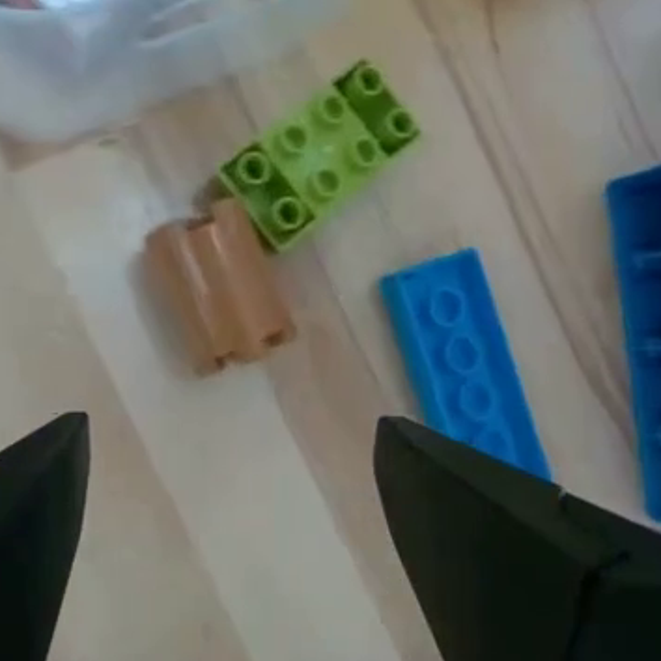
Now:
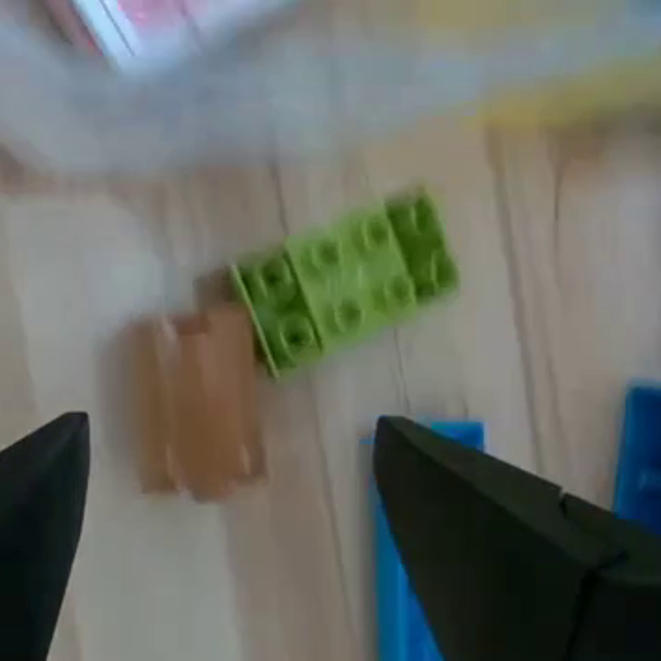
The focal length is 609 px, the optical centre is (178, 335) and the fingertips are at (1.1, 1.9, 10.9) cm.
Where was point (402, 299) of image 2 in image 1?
[371, 157]
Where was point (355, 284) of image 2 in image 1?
[326, 156]
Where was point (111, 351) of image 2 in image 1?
[137, 268]
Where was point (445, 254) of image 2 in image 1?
[398, 107]
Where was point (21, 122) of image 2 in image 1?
[2, 96]
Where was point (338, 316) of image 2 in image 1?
[320, 187]
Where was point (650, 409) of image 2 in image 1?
[630, 199]
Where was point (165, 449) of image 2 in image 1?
[203, 327]
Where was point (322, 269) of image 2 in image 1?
[293, 152]
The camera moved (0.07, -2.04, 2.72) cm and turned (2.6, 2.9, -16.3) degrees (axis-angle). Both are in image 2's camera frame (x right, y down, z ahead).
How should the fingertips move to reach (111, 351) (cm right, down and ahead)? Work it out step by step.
Match in image 1: (137, 268)
Lens distortion: small
Corrected for the turn = (137, 268) rotated by (-2.6, -2.9, 16.3) degrees = (123, 282)
Shift in y = 282 - 351 = -69 px
Pixels from centre = 282 - 335 = -53 px
Depth = (focal length · move down - pixels from centre · move ahead) / shift = (609 · (-2.04) - (-53) · 2.72) / (-69) = (-1242.36 - (-144.16)) / (-69) = -1098.2 / (-69) = 15.9 cm
Right of the camera = (x - centre x) · depth / focal length = (111 - 178) · 15.9 / 609 = -1.7 cm
Down from the camera = (y - centre y) · depth / focal length = (351 - 335) · 15.9 / 609 = 0.4 cm
From the fingertips = (right, down, depth) - fingertips = (-1.7, 0.4, 15.9) - (1.1, 1.9, 10.9) = (-2.8, -1.5, 5.0) cm
Between the fingers? no
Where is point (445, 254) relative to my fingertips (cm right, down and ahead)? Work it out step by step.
Match in image 1: (398, 107)
Lens distortion: small
Corrected for the turn = (398, 107) rotated by (-2.6, -2.9, 16.3) degrees = (411, 205)
Shift in y = 205 - 254 = -49 px
Pixels from centre = 205 - 335 = -130 px
Depth = (focal length · move down - pixels from centre · move ahead) / shift = (609 · (-2.04) - (-130) · 2.72) / (-49) = (-1242.36 - (-353.6)) / (-49) = -888.76 / (-49) = 18.1 cm
Right of the camera = (x - centre x) · depth / focal length = (445 - 178) · 18.1 / 609 = 7.9 cm
Down from the camera = (y - centre y) · depth / focal length = (254 - 335) · 18.1 / 609 = -2.4 cm
From the fingertips = (right, down, depth) - fingertips = (7.9, -2.4, 18.1) - (1.1, 1.9, 10.9) = (6.8, -4.3, 7.2) cm
Between the fingers? no
